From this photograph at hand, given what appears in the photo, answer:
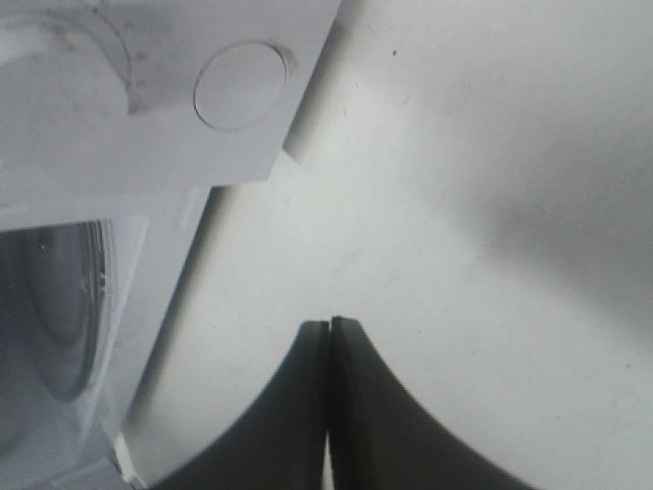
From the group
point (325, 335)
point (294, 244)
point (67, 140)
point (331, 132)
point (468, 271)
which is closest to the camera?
point (325, 335)

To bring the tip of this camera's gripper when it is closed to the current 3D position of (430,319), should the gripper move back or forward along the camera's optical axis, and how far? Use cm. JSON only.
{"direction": "forward", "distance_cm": 6.7}

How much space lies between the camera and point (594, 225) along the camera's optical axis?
0.463 ft

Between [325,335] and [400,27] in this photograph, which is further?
[400,27]

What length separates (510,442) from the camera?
16.8 cm

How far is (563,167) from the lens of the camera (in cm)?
14.5

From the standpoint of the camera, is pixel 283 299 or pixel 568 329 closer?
pixel 568 329

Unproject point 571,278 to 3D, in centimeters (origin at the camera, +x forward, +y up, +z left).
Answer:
(14.7, -1.5, -7.0)

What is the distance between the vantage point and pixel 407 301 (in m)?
0.194

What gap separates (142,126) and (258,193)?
3.82 inches

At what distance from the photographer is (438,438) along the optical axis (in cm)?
7.1

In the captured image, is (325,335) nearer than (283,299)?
Yes

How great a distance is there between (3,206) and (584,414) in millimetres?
184

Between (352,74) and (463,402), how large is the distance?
12.9cm

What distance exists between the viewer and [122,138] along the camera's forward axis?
164 millimetres

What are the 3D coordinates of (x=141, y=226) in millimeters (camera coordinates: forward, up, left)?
(199, 0, 72)

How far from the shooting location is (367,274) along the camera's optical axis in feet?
0.681

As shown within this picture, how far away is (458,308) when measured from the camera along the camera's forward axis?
0.581 ft

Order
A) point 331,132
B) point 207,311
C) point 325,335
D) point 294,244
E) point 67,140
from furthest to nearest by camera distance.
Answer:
point 207,311 > point 294,244 > point 331,132 > point 67,140 > point 325,335

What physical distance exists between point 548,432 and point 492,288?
0.046 meters

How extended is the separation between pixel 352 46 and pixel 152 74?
81mm

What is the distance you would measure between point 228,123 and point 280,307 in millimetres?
108

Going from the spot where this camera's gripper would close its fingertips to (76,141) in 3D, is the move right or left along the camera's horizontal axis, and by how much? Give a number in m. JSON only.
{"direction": "left", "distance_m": 0.067}

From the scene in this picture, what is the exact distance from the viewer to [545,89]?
0.147 m

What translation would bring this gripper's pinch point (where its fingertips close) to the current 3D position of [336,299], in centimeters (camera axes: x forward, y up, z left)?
(10.3, -0.2, -0.4)

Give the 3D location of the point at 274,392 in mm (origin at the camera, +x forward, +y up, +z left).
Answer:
(84, -28, 8)

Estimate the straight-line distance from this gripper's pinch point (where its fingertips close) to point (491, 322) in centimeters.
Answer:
7.2
